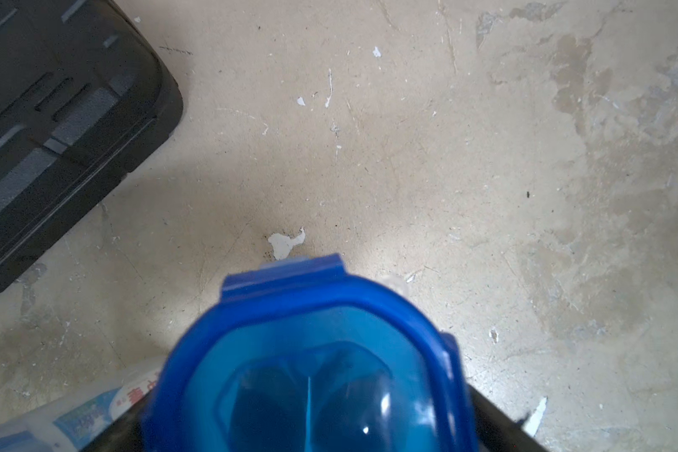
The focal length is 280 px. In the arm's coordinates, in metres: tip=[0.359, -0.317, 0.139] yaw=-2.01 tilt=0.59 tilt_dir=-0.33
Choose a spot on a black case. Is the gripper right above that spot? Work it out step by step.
Black case: pixel (48, 99)
Where the gripper would land: (325, 331)
Error right in the image ≈ -0.167 m
Error up in the image ≈ 0.141 m
Image right, in the arm's axes = (cos(yaw), sin(yaw)) = (cos(-2.01), sin(-2.01)) = (-0.425, -0.905)
Image up, in the arm's axes = (-sin(yaw), cos(yaw)) = (0.905, -0.425)
Move = error right × image right + error up × image up = -0.167 × (-0.425, -0.905) + 0.141 × (0.905, -0.425) = (0.199, 0.091) m
Target = tip + move = (0.359, -0.317) + (0.199, 0.091) = (0.558, -0.226) m
Length of the move = √(0.199² + 0.091²) = 0.219 m
Lined up (within 0.02 m)? 0.219 ≥ 0.02, so no
